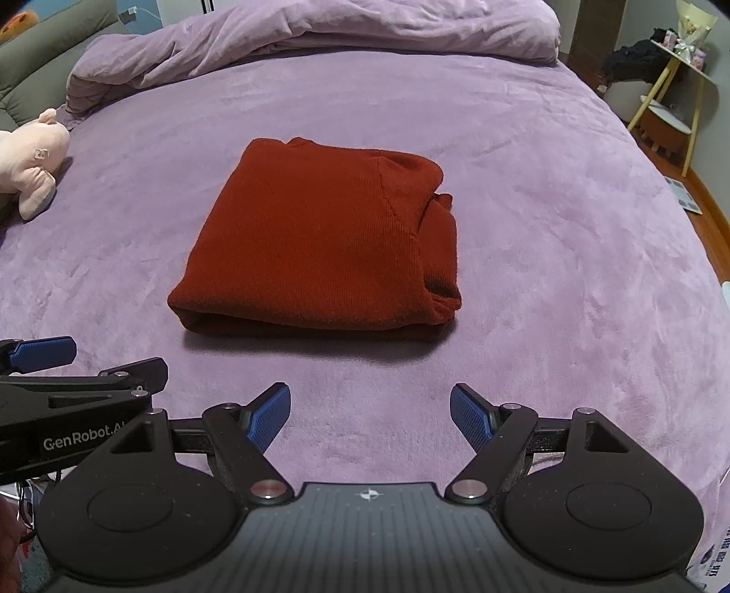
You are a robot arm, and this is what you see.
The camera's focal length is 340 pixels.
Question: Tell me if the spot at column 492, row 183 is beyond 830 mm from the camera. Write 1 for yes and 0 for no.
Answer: 0

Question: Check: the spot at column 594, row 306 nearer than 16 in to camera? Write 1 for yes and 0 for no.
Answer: 1

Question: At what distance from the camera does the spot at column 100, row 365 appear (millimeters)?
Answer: roughly 270 mm

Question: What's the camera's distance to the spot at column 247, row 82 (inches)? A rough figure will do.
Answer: roughly 24 in

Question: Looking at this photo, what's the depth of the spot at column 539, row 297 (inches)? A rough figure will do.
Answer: roughly 11 in

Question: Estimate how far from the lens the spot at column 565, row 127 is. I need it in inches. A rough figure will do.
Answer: roughly 18 in

